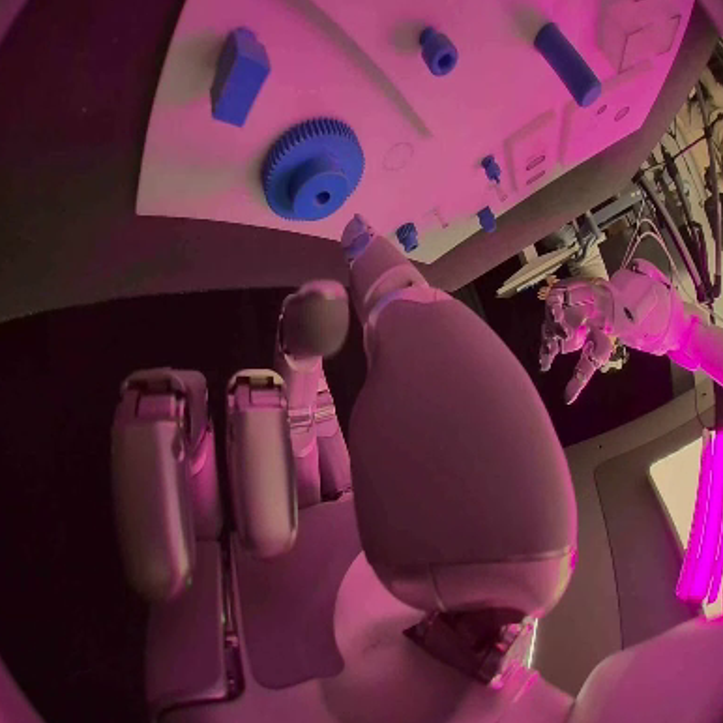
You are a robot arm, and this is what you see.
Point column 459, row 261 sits 47 cm from the camera.
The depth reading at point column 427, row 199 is 21 cm.
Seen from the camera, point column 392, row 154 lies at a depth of 15 cm.
